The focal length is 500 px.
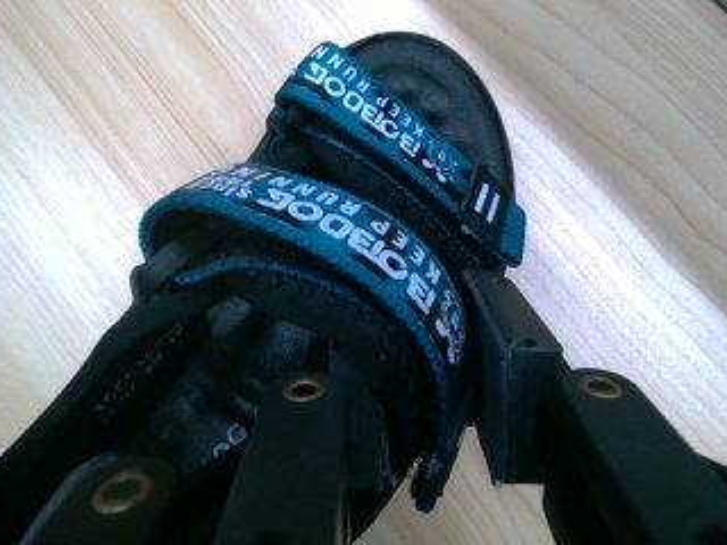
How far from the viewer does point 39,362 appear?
163mm

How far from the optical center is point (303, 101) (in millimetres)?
95

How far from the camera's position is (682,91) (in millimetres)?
177

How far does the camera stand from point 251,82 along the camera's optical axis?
178 mm

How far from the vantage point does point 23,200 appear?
0.17 m

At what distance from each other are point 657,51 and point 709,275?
8.6 cm

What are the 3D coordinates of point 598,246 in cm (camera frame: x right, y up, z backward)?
(8.2, 0.9, -16.9)

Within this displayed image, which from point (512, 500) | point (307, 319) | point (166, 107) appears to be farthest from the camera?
point (166, 107)

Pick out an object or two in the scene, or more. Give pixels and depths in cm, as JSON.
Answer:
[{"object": "teal strap", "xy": [355, 241], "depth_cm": 8.0}]

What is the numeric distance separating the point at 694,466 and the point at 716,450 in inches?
5.44

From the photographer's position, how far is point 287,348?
90 millimetres

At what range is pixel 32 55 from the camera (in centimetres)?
18.0

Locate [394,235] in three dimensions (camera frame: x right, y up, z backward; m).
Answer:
(0.005, 0.006, -0.084)

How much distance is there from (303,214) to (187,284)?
25 mm

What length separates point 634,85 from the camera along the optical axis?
178 millimetres

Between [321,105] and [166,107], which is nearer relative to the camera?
[321,105]

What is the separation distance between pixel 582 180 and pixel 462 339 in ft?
0.37

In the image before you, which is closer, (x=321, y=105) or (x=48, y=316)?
(x=321, y=105)
